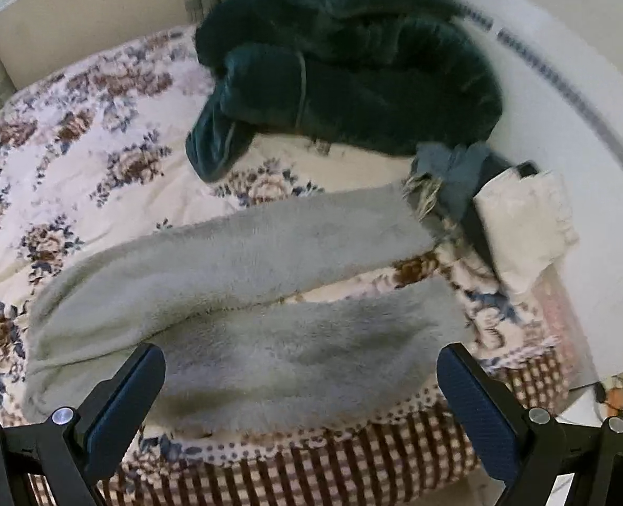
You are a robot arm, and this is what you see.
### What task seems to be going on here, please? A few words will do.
Folding or tidying fabric items on a bed

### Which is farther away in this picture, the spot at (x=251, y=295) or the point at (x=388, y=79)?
the point at (x=388, y=79)

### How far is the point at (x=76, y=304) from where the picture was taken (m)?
~0.490 m

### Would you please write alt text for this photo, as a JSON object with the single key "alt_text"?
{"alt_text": "A robot gripper above a bed with a floral cover, on which lie a fuzzy grey fabric item, a bunched dark green cloth and a small pile of other fabrics."}

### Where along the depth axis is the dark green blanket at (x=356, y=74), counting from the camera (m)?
~0.593 m

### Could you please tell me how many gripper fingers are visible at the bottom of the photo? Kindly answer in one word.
Two

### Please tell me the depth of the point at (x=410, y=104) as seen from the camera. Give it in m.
~0.623 m

